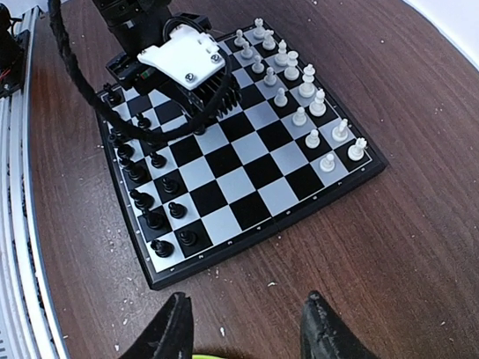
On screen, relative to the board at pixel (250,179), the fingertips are lower.
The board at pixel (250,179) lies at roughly 31.2 centimeters from the camera.
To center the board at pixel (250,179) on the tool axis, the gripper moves 0.8 centimeters to the right and 7.0 centimeters down.
